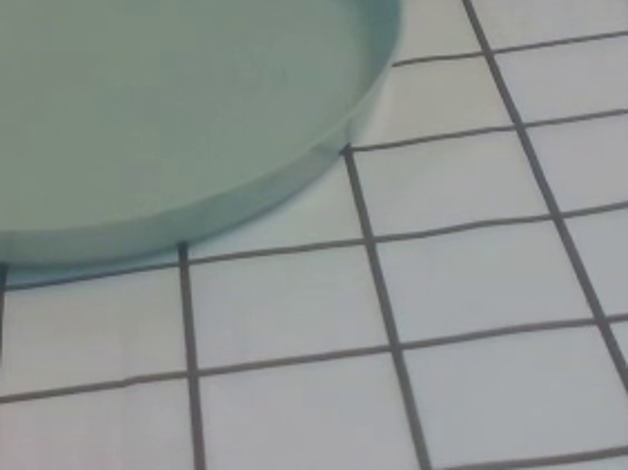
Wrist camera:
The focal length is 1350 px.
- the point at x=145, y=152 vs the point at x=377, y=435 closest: point at x=377, y=435
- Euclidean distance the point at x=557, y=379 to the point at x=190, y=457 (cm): 9
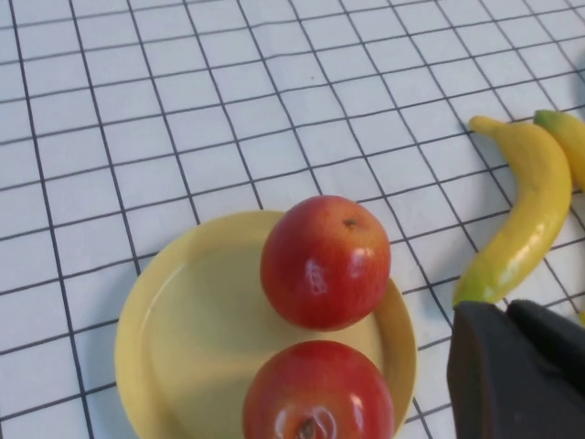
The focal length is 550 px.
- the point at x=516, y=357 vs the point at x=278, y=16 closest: point at x=516, y=357
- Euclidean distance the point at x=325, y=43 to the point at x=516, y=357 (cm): 43
